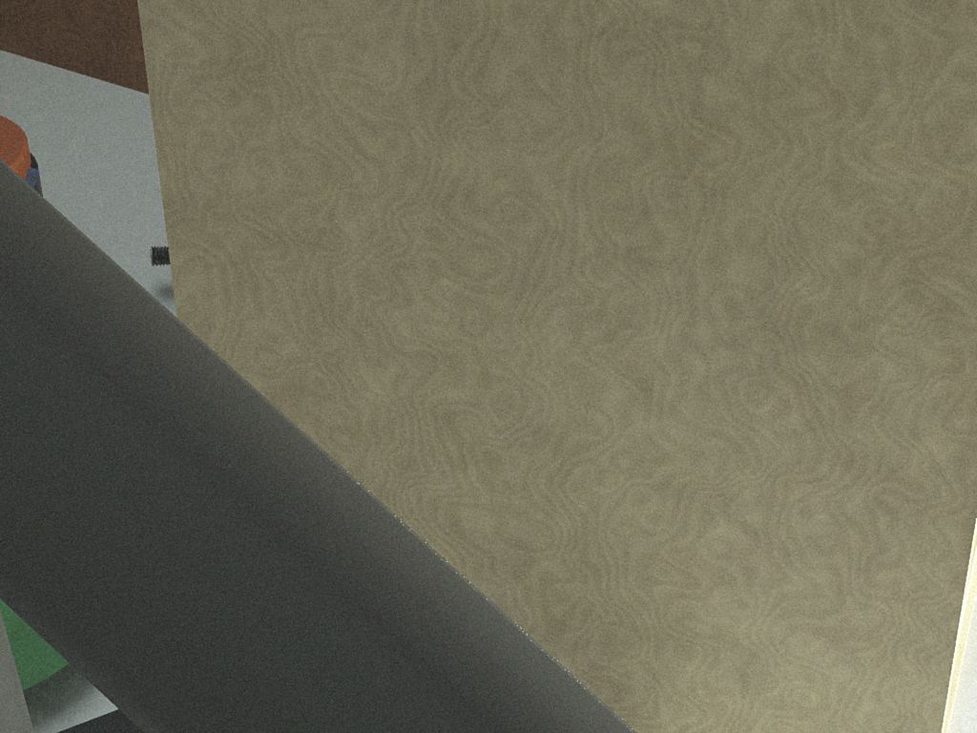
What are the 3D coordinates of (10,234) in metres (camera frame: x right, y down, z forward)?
(-0.107, -0.030, 0.540)

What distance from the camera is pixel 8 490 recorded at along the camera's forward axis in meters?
0.525

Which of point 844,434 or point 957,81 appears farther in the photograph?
point 844,434

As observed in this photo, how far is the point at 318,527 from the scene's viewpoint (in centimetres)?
52.7

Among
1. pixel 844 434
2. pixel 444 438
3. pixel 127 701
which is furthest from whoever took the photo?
pixel 444 438

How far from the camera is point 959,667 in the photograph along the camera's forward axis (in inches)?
44.40

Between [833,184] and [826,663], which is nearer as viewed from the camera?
[833,184]

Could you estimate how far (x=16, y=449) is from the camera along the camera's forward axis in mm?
524

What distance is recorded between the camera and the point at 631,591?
96.2cm

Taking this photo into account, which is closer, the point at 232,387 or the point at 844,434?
the point at 232,387

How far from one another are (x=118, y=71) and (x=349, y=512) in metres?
1.951

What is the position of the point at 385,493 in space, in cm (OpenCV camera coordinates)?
(-4.1, 5.1, 96.8)

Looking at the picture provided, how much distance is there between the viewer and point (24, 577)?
532 mm

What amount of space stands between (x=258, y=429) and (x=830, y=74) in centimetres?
31.3

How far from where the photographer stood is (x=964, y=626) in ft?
3.766

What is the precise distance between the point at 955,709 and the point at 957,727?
1.1cm

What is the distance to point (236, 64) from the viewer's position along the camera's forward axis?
85.2 centimetres

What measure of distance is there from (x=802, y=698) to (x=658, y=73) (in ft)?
0.970

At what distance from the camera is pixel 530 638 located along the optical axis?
547mm

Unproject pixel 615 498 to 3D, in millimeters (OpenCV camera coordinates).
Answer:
(49, 51, 932)

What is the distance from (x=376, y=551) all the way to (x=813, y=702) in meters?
0.479

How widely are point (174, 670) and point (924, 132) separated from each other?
367 mm

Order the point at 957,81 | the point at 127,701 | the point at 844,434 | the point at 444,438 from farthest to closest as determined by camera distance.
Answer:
the point at 444,438
the point at 844,434
the point at 957,81
the point at 127,701
